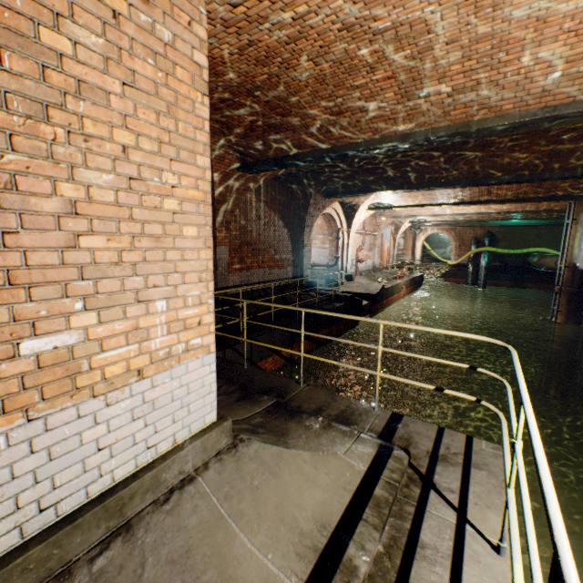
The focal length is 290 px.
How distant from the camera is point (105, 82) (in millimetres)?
1690

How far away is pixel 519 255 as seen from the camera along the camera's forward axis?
28.3m

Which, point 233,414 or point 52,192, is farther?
point 233,414

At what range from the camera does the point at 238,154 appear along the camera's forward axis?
23.8 feet

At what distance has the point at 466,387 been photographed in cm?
1628

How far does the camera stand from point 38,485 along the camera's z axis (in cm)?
162

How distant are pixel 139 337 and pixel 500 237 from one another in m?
35.1

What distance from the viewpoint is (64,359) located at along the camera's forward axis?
166cm

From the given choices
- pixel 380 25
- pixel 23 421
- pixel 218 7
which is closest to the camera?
pixel 23 421

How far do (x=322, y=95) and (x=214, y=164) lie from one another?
3511 mm

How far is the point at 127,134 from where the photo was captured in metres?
1.82

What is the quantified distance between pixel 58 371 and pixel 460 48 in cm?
523

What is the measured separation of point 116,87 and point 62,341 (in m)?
1.52

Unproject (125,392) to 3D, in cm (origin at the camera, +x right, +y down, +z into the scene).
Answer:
(-112, 68, 197)

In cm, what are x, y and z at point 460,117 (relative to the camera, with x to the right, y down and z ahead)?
(281, -290, 485)

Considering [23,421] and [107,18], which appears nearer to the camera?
[23,421]

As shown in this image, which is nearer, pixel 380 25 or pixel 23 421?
pixel 23 421

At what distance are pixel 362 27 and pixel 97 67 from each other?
120 inches

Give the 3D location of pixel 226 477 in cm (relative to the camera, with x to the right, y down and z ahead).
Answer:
(-54, 155, 243)

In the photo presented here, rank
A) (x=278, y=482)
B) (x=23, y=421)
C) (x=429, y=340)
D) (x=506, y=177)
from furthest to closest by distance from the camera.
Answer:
(x=429, y=340), (x=506, y=177), (x=278, y=482), (x=23, y=421)

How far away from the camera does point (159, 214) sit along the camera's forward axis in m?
2.05

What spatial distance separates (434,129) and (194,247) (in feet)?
16.7

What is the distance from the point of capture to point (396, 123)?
5.24 m
